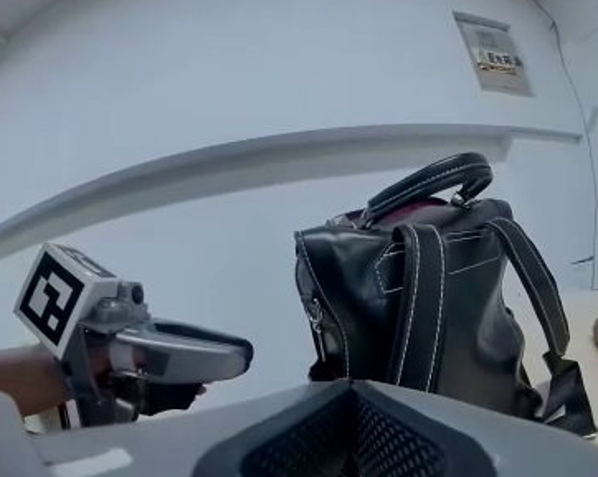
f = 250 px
**Tell me how far it is between the bag at 427,291 and point 258,319. Report lengths in inches.**
40

**Tell me how far it is between point 230,283 and point 293,212. Report lengths in inches.**
16

**Tell me how far it is between point 402,350 and point 309,113. Report lengths in inches.**
40

**Tell me how far it is between point 374,241 and point 278,372. Report lengths in inches.**
43

**Need depth of the bag at 427,291 from the camera. Report lengths in inches.**
5

**does point 278,372 sit further than 80in away from the lens
Return a boolean.**
False

**Tell me the distance between the camera and point 402,350. Report lengths in inches.**
5

**From the camera, how far is point 258,319, in inches?**
42

